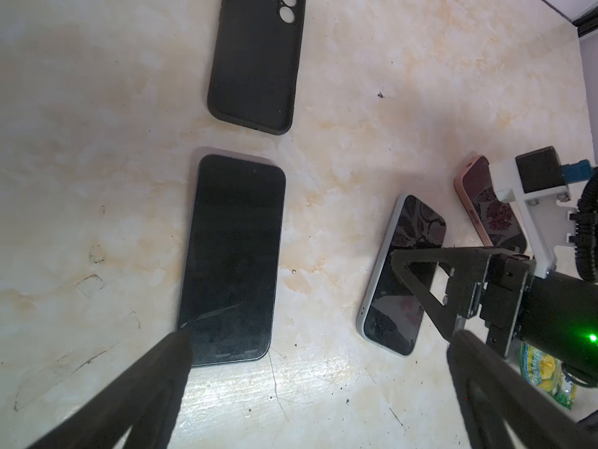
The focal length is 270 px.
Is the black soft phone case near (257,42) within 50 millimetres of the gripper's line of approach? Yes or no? no
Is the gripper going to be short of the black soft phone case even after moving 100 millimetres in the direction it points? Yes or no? yes
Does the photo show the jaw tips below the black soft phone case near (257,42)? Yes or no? yes
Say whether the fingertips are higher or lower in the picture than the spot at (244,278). lower
